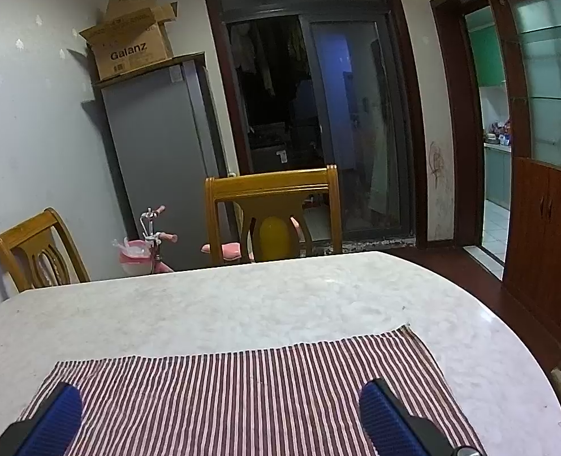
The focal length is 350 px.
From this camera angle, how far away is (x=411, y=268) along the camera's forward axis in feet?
2.388

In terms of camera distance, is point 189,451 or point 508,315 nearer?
point 189,451

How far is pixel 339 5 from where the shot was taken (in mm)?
2385

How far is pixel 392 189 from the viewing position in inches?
113.87

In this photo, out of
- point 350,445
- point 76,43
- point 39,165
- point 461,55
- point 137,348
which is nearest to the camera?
point 350,445

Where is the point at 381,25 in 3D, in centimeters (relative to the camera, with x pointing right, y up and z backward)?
(88.7, 168.9, -242.5)

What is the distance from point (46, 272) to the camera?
108.3 centimetres

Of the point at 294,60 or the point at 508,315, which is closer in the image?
the point at 508,315

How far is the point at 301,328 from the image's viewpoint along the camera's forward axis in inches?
21.70

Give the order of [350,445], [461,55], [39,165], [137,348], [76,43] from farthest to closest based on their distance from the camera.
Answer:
[461,55] → [76,43] → [39,165] → [137,348] → [350,445]

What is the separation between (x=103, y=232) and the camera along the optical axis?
170.6cm

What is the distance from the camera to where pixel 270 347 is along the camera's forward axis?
1.677ft

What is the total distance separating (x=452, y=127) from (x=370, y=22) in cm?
106.8

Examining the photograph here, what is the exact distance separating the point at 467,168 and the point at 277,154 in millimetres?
1626

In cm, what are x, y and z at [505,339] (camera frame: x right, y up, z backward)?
(37.1, -15.6, -44.9)

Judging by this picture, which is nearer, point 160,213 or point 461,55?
point 160,213

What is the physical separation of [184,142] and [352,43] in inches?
66.13

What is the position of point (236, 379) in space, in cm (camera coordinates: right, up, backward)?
(-5.6, -20.7, -43.8)

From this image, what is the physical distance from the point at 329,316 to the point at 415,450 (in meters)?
0.515

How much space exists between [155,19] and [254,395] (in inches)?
78.37

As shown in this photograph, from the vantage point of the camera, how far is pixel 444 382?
1.264 feet

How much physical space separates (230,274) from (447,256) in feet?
7.816

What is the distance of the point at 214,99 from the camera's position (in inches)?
96.17
